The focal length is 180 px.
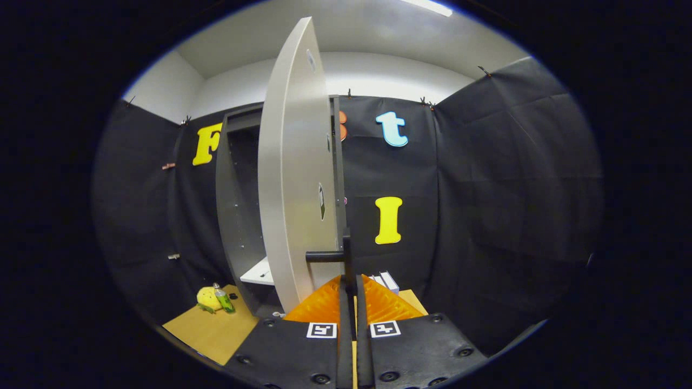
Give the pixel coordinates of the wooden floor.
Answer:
[216,329]

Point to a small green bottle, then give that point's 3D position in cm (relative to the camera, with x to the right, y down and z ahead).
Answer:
(223, 300), at (-56.7, 50.2, 50.8)

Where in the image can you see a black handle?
(331, 256)

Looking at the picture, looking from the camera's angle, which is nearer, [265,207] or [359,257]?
[265,207]

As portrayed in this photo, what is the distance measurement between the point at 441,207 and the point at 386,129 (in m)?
0.648

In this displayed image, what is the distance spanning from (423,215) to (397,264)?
0.383 m

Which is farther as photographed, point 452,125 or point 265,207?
point 452,125

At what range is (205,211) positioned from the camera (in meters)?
0.813

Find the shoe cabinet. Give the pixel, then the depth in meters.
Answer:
(238,216), 0.525 meters

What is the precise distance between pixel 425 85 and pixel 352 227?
135.0 centimetres

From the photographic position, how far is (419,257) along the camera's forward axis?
3.381ft

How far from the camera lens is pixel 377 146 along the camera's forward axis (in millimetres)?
966

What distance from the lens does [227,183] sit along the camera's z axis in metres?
0.474

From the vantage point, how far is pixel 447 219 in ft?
3.180

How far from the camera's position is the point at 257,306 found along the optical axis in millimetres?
494

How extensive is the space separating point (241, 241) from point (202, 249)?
0.658 meters

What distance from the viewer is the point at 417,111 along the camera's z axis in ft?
3.316

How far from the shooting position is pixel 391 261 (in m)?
0.999

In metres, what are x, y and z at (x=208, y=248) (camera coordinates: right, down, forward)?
(-0.886, 0.335, 0.810)

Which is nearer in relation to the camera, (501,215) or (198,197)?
(501,215)

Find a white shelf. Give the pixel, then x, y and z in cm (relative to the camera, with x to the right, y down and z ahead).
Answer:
(259, 274), at (-31.2, 28.8, 50.4)

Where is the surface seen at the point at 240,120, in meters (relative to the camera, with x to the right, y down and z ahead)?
(-0.359, -0.302, 0.438)
